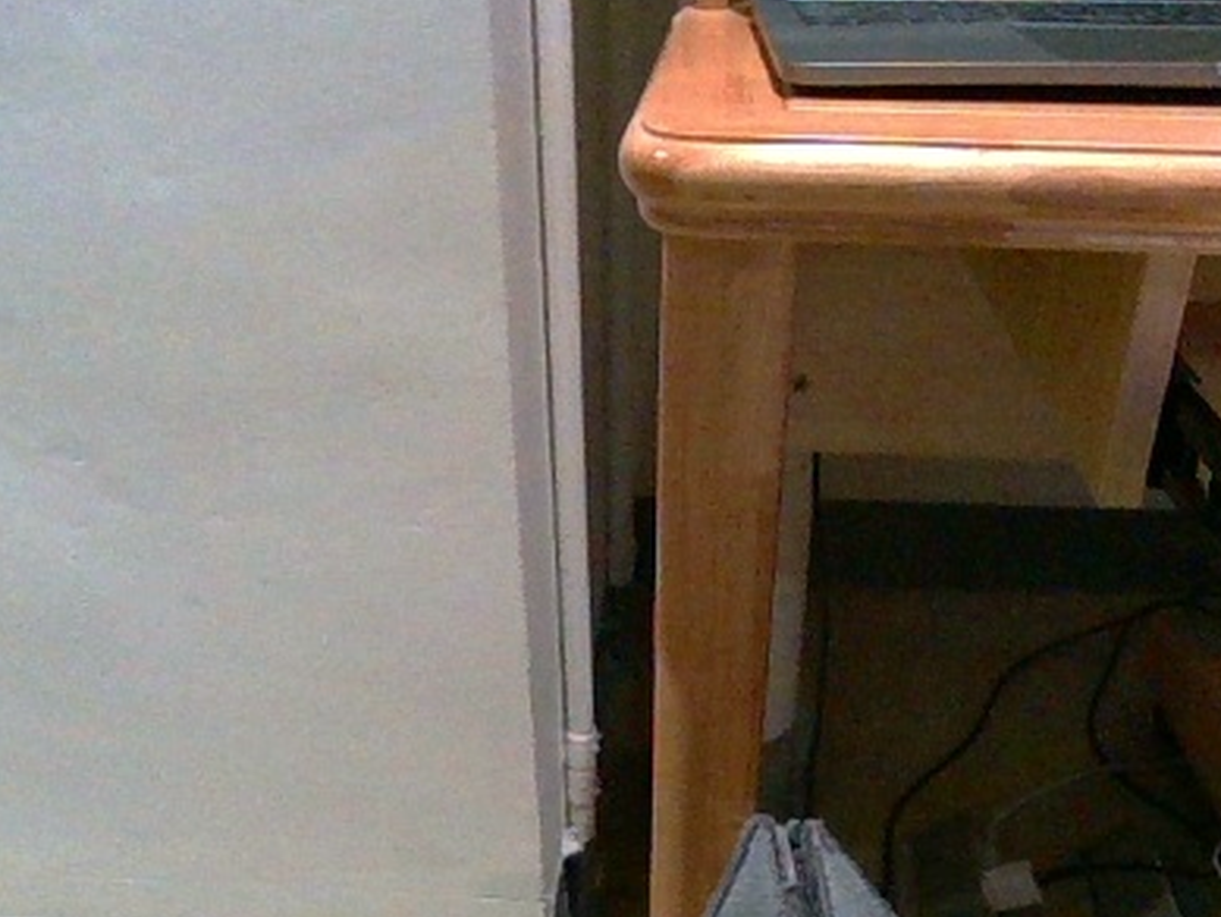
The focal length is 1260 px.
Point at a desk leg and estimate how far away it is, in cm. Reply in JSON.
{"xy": [726, 293], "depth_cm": 34.8}
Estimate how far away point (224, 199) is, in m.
0.646
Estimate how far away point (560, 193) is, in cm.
69.5
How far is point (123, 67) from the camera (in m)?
0.613
